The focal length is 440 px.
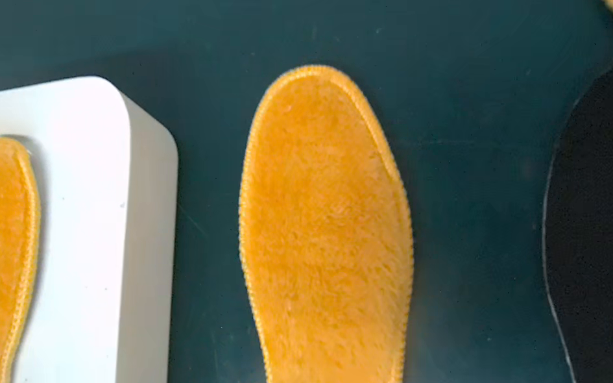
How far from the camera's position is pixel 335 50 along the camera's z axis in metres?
0.214

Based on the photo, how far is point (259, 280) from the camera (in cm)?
19.5

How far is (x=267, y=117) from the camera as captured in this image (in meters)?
0.209

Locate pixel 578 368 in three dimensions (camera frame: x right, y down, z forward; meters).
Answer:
(0.098, 0.059, 0.149)

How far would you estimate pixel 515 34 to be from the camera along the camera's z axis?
0.611 ft

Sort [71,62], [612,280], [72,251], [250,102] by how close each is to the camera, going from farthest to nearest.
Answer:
[71,62] → [72,251] → [250,102] → [612,280]

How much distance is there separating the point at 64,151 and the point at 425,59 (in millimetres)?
207

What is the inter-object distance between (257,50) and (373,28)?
0.058m

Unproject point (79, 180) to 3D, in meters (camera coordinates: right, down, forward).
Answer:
(-0.131, -0.005, 0.255)

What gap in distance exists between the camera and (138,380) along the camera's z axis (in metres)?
0.190

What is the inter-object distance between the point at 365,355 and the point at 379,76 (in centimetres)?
11.4

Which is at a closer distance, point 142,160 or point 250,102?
point 142,160

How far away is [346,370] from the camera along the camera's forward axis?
0.178 m

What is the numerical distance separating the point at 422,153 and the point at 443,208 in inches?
0.94

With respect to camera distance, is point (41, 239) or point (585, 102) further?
point (41, 239)

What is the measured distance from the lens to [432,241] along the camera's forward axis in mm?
182

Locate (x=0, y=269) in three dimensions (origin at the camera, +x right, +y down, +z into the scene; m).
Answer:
(-0.179, 0.043, 0.253)

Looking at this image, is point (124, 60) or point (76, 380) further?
point (124, 60)

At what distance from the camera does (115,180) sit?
0.804ft

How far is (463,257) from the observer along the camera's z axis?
17.7 centimetres

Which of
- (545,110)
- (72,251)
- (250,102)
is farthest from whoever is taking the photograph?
(72,251)

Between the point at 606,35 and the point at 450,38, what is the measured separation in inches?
2.26

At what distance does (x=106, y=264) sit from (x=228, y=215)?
79 mm
